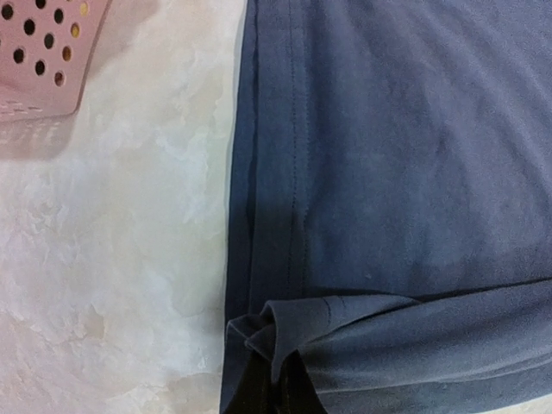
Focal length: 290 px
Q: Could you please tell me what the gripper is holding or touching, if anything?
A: The gripper is pinching a folded edge of the cloth.
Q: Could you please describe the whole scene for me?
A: A blue-grey cloth with a stitched hem lies on a pale, mottled surface, and dark gripper fingers at the bottom edge are gripping a fold of it. Part of a pink container with round holes shows in the top left corner.
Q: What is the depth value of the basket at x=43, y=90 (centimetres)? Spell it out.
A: Eleven centimetres
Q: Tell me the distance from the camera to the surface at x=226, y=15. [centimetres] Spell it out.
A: Thirteen centimetres
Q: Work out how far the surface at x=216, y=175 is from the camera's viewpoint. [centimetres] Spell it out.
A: Thirteen centimetres
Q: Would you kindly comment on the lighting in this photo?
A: The lighting is fairly dim and soft, but the main items can still be made out.
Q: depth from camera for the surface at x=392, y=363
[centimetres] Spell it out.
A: Eleven centimetres
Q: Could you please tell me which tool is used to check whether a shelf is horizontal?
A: A spirit level
